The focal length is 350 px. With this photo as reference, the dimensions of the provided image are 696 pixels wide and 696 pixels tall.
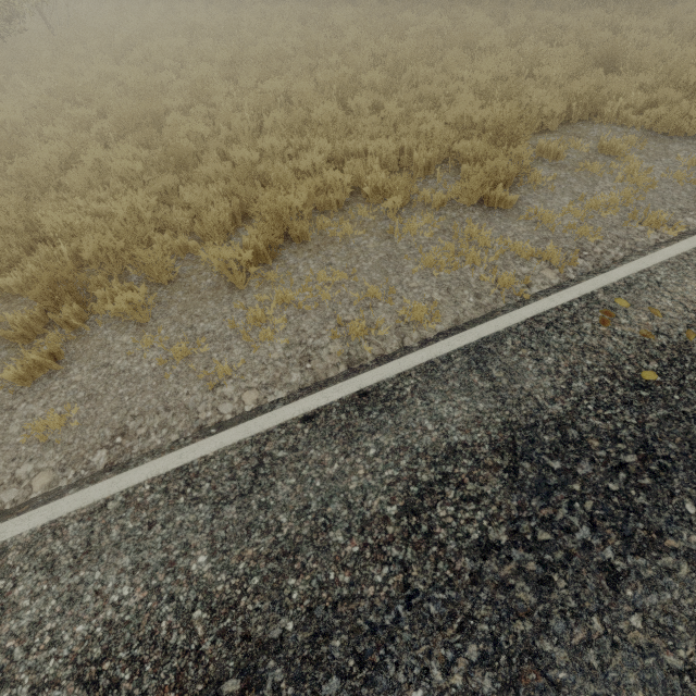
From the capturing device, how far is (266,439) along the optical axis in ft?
10.5

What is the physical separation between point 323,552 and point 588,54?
498 inches

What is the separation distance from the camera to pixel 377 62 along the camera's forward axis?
368 inches

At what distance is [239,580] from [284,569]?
1.06ft

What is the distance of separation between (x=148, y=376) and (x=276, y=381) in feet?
4.82

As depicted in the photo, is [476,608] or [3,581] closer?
[476,608]

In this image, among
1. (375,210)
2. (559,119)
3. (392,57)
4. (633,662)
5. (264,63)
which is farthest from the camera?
(264,63)

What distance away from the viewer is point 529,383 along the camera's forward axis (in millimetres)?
3346

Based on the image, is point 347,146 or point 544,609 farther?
point 347,146

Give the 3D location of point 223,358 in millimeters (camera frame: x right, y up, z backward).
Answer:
(-1426, -118, -3984)

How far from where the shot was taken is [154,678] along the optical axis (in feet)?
7.23

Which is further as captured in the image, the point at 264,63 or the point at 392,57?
the point at 264,63

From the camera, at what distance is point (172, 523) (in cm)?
278

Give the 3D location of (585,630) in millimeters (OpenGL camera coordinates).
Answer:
(1504, -1787, -2203)

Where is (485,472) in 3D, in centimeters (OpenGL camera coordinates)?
(113, -102, -285)

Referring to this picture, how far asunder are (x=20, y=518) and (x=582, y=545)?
175 inches

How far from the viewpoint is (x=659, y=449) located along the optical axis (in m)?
2.87

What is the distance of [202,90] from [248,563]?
1002 centimetres

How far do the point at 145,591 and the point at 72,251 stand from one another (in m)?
4.97

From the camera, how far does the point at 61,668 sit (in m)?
2.27

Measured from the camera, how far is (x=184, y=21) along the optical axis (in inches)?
535

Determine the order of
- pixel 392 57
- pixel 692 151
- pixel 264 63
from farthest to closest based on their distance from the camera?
pixel 264 63
pixel 392 57
pixel 692 151

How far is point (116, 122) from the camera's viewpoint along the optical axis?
7418 mm
